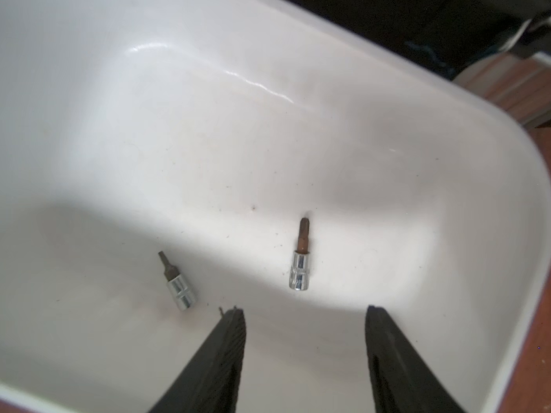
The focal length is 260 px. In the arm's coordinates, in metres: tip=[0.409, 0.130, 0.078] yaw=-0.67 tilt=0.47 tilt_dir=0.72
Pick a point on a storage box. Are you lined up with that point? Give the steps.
Storage box: pixel (146, 127)
Going straight down, the gripper lands at: (300, 267)
Offset right in the image ≈ -0.087 m
Offset up in the image ≈ 0.076 m
Image right, in the arm's axes = (cos(yaw), sin(yaw)) = (cos(-0.67), sin(-0.67)) = (0.784, -0.621)
Image up, in the arm's axes = (-sin(yaw), cos(yaw)) = (0.621, 0.784)
Move = offset right × image right + offset up × image up = -0.087 × (0.784, -0.621) + 0.076 × (0.621, 0.784) = (-0.021, 0.114) m
Goal = tip + move = (0.409, 0.130) + (-0.021, 0.114) = (0.388, 0.244) m
Distance to move = √((-0.021)² + 0.114²) = 0.116 m
Lined up (within 0.02 m)? 0.116 ≥ 0.02, so no
